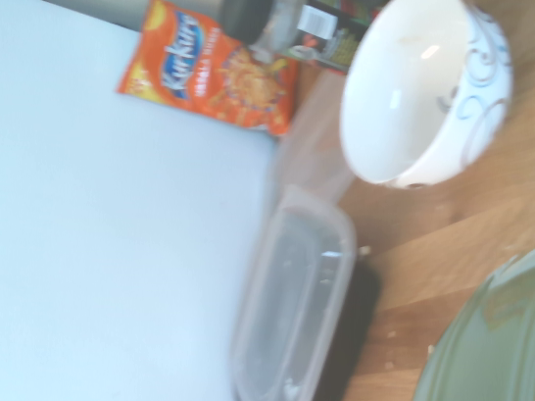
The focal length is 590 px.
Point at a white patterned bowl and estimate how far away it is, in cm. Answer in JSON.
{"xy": [426, 95], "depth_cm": 47.2}
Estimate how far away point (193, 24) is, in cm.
71.7
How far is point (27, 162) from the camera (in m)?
0.614
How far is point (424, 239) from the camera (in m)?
0.460
